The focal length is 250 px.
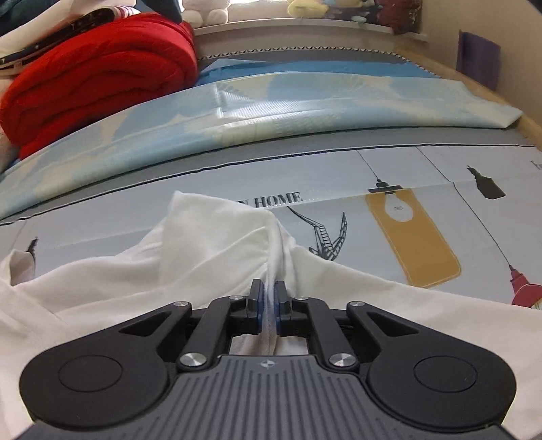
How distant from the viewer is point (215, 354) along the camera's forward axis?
6.0 centimetres

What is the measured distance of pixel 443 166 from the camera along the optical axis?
27.7cm

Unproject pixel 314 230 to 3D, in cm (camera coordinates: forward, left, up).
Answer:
(22.2, -4.0, -0.1)

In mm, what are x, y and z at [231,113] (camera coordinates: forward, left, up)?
(384, 62, 190)

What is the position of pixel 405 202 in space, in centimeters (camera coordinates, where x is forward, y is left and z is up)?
(23.6, -14.2, 2.8)

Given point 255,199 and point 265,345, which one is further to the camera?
point 255,199

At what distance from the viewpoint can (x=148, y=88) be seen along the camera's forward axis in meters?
0.459

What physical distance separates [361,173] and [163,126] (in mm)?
332

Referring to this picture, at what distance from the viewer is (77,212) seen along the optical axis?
0.895 ft

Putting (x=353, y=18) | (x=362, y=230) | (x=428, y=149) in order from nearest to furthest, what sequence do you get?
(x=362, y=230) → (x=428, y=149) → (x=353, y=18)

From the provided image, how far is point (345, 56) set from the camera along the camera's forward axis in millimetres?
729

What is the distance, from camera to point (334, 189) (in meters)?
0.257

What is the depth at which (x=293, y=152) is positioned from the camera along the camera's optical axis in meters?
0.309

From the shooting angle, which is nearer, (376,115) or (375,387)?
(375,387)

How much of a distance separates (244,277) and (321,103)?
359mm

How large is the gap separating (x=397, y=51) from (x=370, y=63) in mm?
374

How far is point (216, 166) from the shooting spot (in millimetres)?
301

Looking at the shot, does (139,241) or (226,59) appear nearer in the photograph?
(139,241)

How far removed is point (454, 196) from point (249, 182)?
0.793 ft

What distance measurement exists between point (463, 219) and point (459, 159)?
140mm

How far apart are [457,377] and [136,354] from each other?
0.082 m

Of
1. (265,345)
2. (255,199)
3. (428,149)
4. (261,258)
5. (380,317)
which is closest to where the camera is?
(380,317)

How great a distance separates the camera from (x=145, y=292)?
6.17 inches
